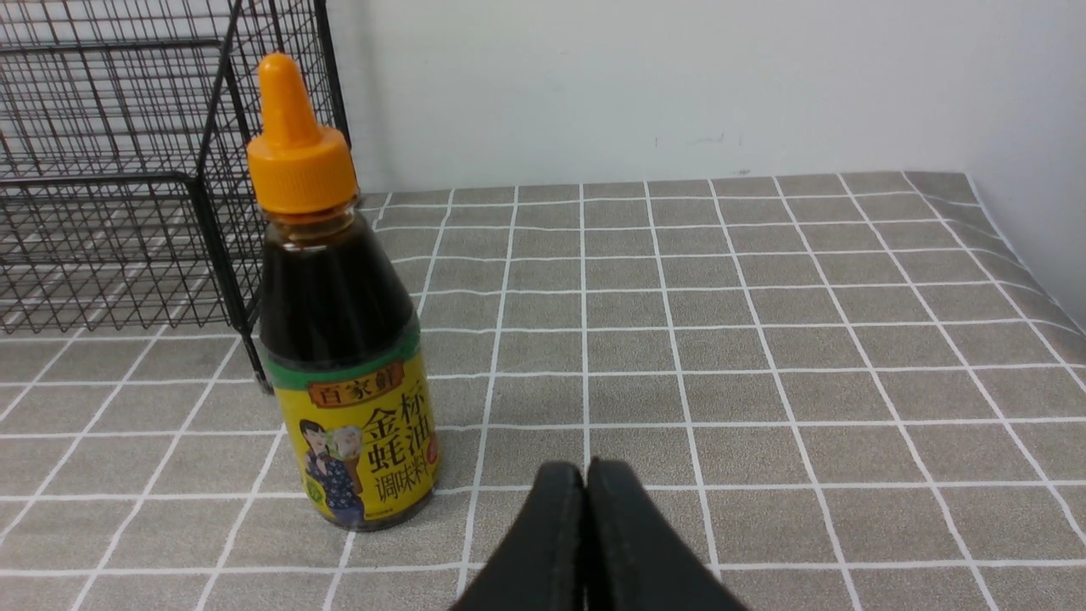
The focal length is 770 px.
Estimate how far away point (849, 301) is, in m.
0.452
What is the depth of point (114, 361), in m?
0.428
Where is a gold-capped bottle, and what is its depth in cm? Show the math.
Position in the image: (337, 308)
Edge pixels: (260, 304), (397, 277)
Size in the image = sqrt((397 - 260)**2 + (304 - 277)**2) = 140 px
Physical size ~ 4.8 cm
Distance from the camera = focal length * physical size / size in the image = 770 * 4.8 / 140 = 26.4 cm
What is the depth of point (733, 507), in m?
0.324
